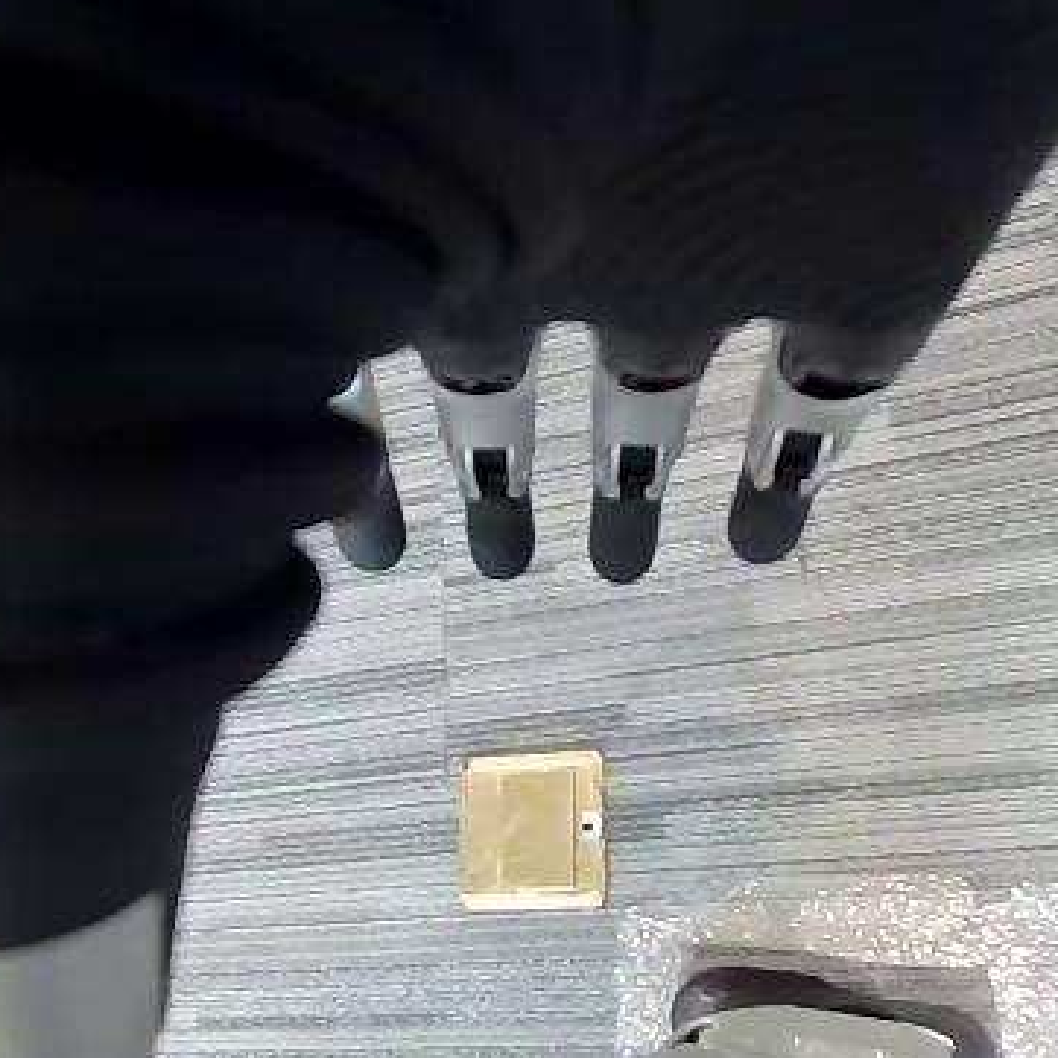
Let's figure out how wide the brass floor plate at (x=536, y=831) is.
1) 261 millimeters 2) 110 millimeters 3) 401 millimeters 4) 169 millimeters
2) 110 millimeters
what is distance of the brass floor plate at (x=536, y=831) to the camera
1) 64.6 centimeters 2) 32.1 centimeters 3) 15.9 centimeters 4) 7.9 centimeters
1) 64.6 centimeters
